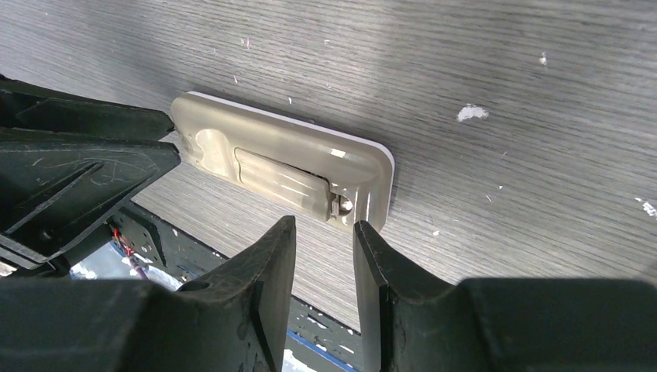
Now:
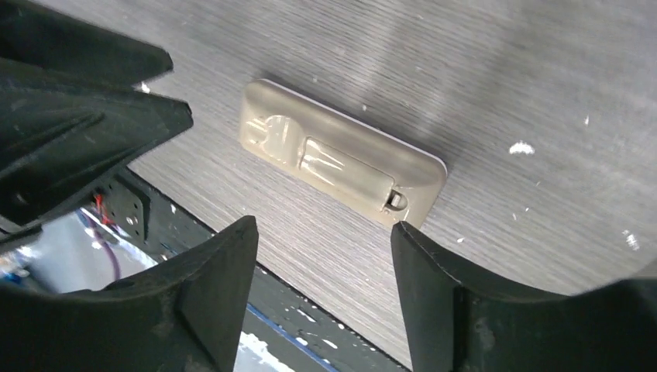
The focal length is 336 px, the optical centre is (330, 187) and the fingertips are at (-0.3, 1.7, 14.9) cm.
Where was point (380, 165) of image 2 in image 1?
[311, 167]
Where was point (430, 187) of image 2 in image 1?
[370, 182]
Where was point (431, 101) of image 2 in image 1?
[352, 77]
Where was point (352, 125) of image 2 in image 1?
[277, 125]
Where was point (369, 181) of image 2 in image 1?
[304, 187]
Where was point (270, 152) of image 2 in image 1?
[212, 169]
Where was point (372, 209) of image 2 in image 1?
[318, 217]
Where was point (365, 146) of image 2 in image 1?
[293, 146]
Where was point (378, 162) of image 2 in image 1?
[309, 163]
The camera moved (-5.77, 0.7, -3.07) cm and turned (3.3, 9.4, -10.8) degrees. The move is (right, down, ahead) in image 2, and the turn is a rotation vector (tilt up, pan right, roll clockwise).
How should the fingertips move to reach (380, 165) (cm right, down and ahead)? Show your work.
Match in image 1: (311, 167)
Lens distortion: small
Corrected for the turn = (311, 167) rotated by (-3.3, -9.4, 10.8) degrees = (257, 178)
Parallax in x = 257 − 380 = -123 px
Pixels from centre = 257 − 330 = -73 px
Depth = (focal length × move right − pixels from centre × move ahead) ÷ parallax = (336 × (-5.77) − (-73) × (-3.07)) ÷ (-123) = (-1938.72 − 224.11) ÷ (-123) = -2162.83 ÷ (-123) = 17.6 cm
Right of the camera = (x − centre x) × depth ÷ focal length = (380 − 330) × 17.6 ÷ 336 = 2.6 cm
Down from the camera = (y − centre y) × depth ÷ focal length = (165 − 187) × 17.6 ÷ 336 = -1.2 cm
From the fingertips = (right, down, depth) − fingertips = (2.6, -1.2, 17.6) − (-0.3, 1.7, 14.9) = (2.9, -2.9, 2.7) cm
Between the fingers? no
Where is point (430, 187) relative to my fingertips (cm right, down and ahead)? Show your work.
Match in image 1: (370, 182)
Lens distortion: small
Corrected for the turn = (370, 182) rotated by (-3.3, -9.4, 10.8) degrees = (313, 204)
Parallax in x = 313 − 430 = -117 px
Pixels from centre = 313 − 330 = -17 px
Depth = (focal length × move right − pixels from centre × move ahead) ÷ parallax = (336 × (-5.77) − (-17) × (-3.07)) ÷ (-117) = (-1938.72 − 52.19) ÷ (-117) = -1990.91 ÷ (-117) = 17.0 cm
Right of the camera = (x − centre x) × depth ÷ focal length = (430 − 330) × 17.0 ÷ 336 = 5.1 cm
Down from the camera = (y − centre y) × depth ÷ focal length = (187 − 187) × 17.0 ÷ 336 = 0.0 cm
From the fingertips = (right, down, depth) − fingertips = (5.1, 0.0, 17.0) − (-0.3, 1.7, 14.9) = (5.4, -1.7, 2.1) cm
Between the fingers? no
